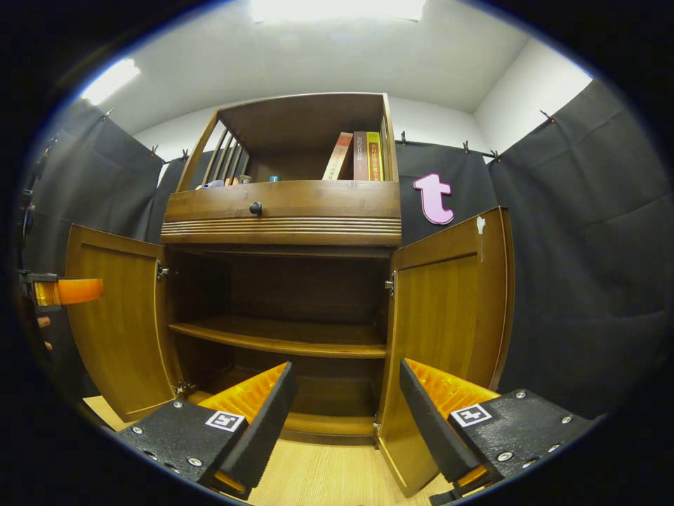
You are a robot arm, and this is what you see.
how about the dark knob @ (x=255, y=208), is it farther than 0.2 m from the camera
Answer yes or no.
yes
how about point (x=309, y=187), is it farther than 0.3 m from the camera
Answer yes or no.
yes
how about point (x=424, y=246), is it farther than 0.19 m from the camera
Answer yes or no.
yes
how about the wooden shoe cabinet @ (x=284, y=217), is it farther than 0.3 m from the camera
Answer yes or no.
yes
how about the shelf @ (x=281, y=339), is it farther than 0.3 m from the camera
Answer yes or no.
yes
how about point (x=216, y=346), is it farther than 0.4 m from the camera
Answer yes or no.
yes
